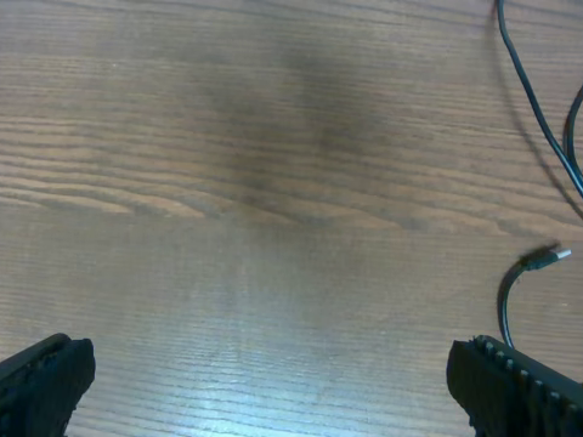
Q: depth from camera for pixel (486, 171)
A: 33.9cm
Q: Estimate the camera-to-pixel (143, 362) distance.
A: 30.0cm
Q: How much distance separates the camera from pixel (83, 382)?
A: 8.8cm
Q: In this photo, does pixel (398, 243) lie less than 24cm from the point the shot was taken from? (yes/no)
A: No
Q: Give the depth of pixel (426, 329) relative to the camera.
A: 31.2cm
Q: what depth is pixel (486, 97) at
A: 35.3cm
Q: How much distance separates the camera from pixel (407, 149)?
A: 34.1cm
